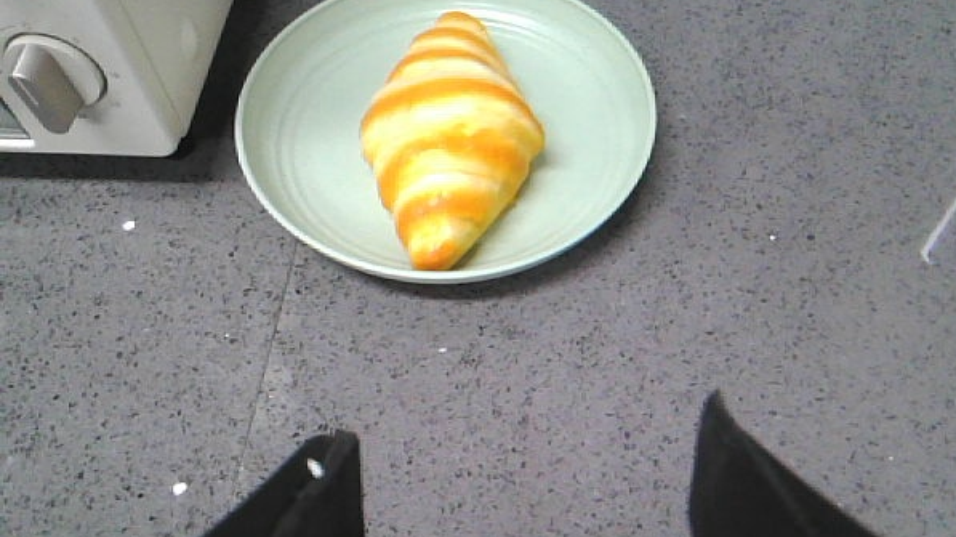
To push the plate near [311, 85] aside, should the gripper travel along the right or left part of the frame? Left.
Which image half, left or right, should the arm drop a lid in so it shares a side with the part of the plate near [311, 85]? Left.
